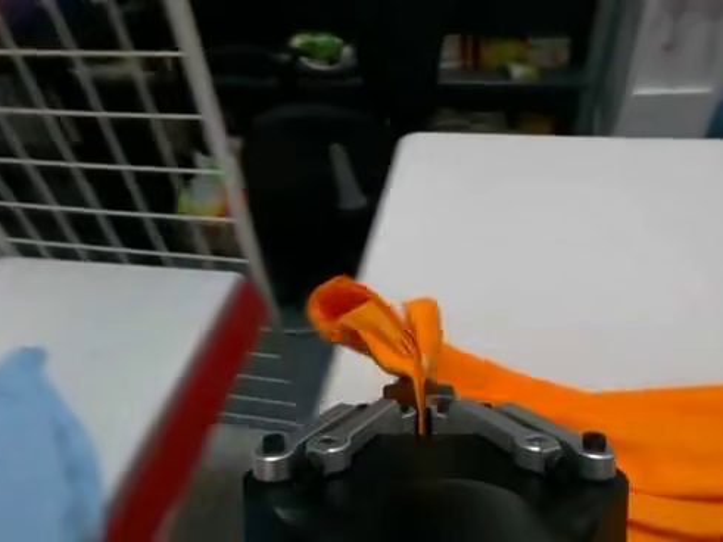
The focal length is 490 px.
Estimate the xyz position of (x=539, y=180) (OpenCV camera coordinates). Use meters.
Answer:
(0.206, -0.104, 0.546)

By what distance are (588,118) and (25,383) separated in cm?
188.4

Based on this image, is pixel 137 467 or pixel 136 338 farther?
pixel 136 338

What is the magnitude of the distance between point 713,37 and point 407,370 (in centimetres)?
170.0

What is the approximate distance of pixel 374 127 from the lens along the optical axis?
3.690 ft

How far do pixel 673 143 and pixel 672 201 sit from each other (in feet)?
0.455

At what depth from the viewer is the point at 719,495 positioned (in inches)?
10.13

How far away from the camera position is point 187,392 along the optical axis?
0.404 metres

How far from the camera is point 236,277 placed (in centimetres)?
49.1

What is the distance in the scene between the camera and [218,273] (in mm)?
499

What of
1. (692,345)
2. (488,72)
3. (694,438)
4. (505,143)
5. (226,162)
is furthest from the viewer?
(488,72)

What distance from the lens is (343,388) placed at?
1.179 feet

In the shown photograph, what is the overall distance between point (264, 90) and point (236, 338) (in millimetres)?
1355

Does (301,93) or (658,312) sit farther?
(301,93)

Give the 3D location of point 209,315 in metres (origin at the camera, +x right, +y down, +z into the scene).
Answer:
(-0.138, 0.041, 0.452)

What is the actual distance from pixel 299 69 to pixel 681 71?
1260 millimetres

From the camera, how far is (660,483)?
267 mm

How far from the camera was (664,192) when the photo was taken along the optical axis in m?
0.504

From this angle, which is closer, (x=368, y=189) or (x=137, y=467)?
(x=137, y=467)

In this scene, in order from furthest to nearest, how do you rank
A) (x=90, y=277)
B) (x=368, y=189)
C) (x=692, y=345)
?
(x=368, y=189), (x=90, y=277), (x=692, y=345)

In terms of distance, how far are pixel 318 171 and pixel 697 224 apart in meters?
0.862

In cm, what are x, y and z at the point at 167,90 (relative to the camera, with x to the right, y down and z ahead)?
(-71.4, -66.5, 183.4)

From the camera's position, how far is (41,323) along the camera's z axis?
46.7cm
